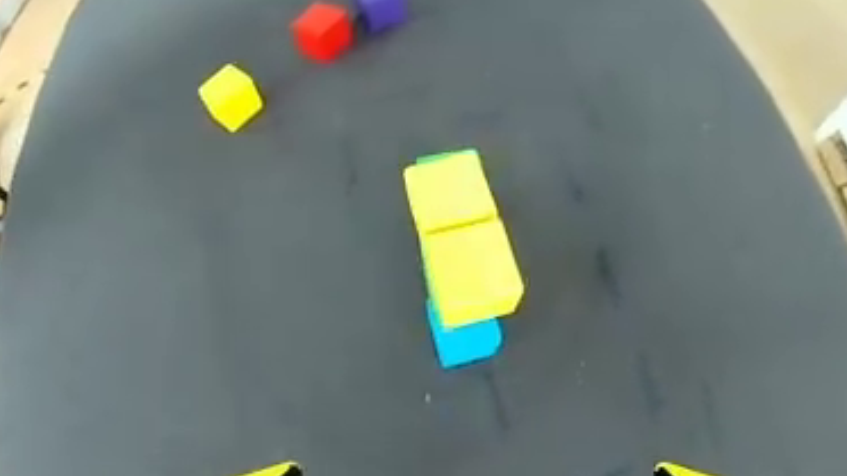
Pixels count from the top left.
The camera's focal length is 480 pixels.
Prompt: the top yellow cube at column 447, row 187, width
1: 5.2 inches 2: 1.2 inches 3: 2.5 inches
Response: 2

Prompt: Range to the top yellow cube at column 447, row 187?
1: 15.5 inches 2: 7.3 inches
Response: 2

